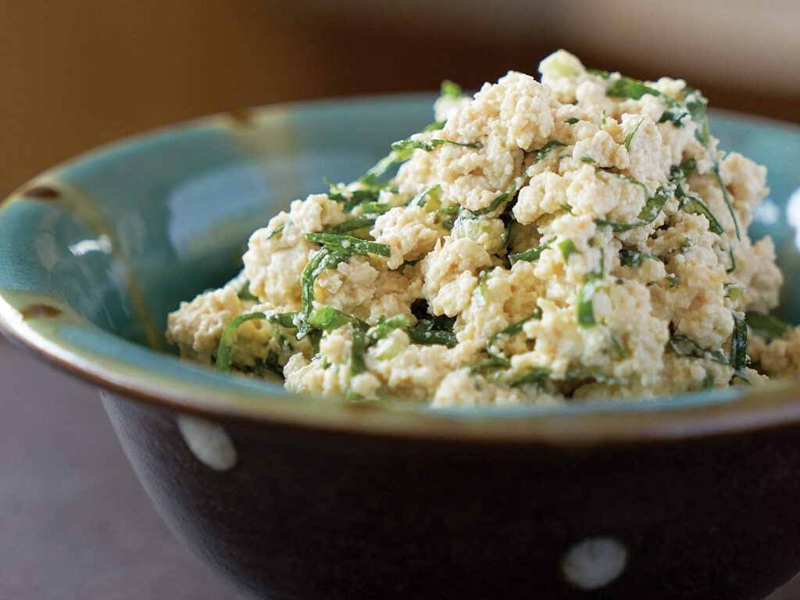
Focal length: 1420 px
Estimate the distance between the camera and the chopped herb at (311,274). Report lengths in centimeters. A rough figure will do. Return JSON. Answer: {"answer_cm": 23}
If I'm looking through this camera, how far away is the green strand in tofu at (351,244) in centimeters? A rough figure will do. Return JSON. Answer: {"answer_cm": 23}
